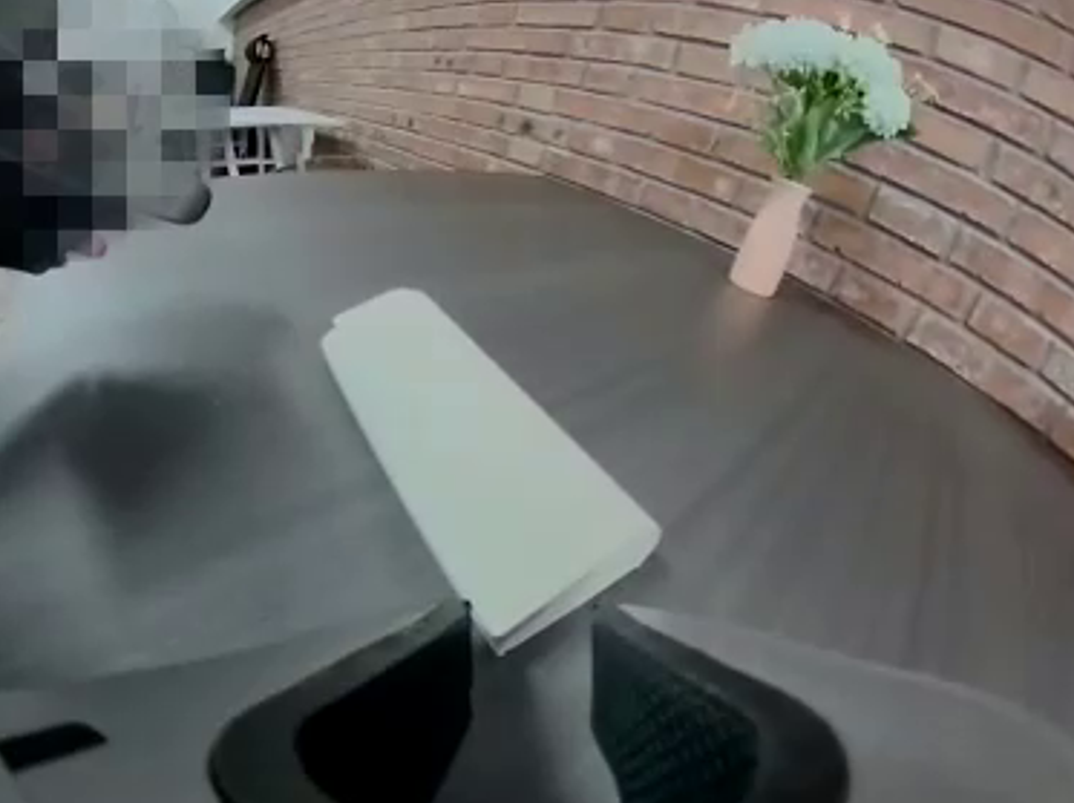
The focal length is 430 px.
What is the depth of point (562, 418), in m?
0.208
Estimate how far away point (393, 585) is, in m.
0.125
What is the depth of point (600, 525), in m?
0.123
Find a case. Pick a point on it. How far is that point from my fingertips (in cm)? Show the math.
Where the fingertips would meet: at (502, 598), depth ≈ 10.7 cm
Case: at (467, 438), depth ≈ 14.4 cm
Ahead = object depth - fingertip depth = 14.4 - 10.7 = 3.7 cm
Right of the fingertips ≈ -1.3 cm
Down from the fingertips ≈ -3.8 cm
Straight-line distance = sqrt(ahead^2 + right^2 + down^2) = sqrt(3.7^2 + (-1.3)^2 + (-3.8)^2) = 5.5 cm
